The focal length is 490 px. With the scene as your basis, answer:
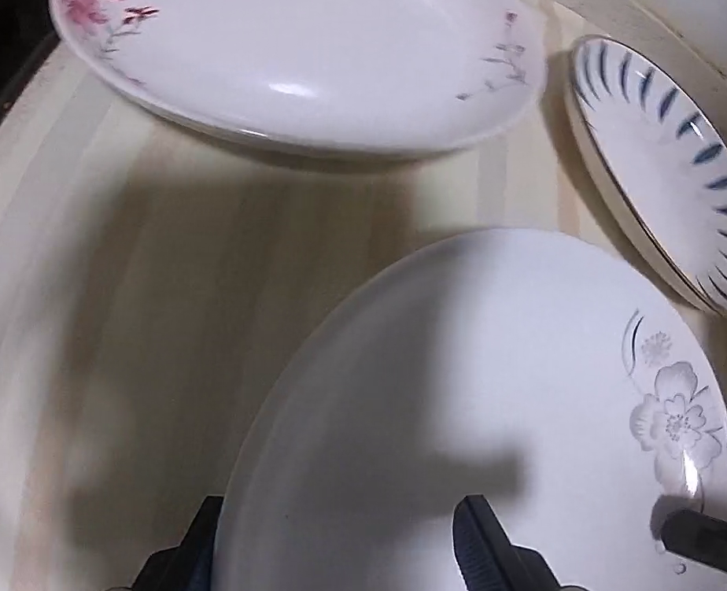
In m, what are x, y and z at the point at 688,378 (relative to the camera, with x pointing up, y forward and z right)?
(-0.029, 0.167, 0.137)

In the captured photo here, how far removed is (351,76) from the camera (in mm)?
202

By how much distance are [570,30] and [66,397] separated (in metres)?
0.367

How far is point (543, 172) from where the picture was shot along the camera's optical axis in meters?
0.223

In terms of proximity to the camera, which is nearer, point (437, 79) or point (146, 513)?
point (146, 513)

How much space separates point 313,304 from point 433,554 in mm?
92

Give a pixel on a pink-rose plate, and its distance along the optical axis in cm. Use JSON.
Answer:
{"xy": [293, 18], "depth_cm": 20.4}

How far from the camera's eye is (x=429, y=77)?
218 millimetres

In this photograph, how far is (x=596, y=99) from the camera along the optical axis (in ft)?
0.856

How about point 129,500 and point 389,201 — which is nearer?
point 129,500

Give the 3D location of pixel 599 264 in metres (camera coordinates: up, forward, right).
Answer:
(0.014, 0.165, 0.088)

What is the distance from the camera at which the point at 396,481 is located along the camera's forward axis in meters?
0.140

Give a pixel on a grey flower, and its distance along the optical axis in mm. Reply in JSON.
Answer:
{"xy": [676, 422], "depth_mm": 166}

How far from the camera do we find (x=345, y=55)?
20.5 cm

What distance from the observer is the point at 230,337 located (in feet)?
0.484

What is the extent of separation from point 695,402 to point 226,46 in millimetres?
251

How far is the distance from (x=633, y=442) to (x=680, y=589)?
7.2 cm

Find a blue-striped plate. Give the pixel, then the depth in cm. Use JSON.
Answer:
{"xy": [667, 175], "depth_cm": 27.3}

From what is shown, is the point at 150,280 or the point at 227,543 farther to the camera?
the point at 150,280

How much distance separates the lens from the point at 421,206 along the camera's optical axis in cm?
18.9
